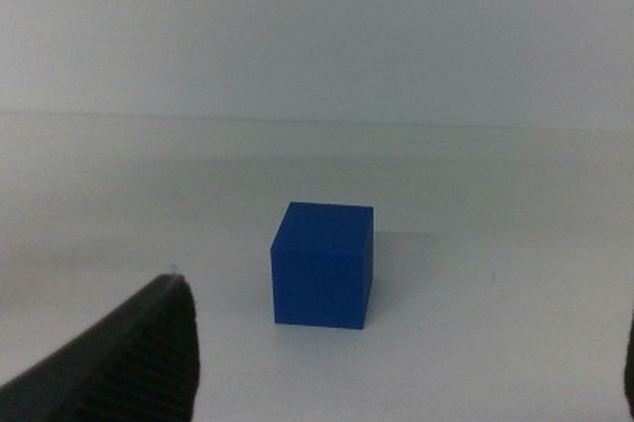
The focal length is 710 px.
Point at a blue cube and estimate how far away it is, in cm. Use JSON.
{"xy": [322, 247], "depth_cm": 37.7}
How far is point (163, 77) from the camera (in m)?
0.651
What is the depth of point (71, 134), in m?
0.629
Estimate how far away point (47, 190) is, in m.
0.538
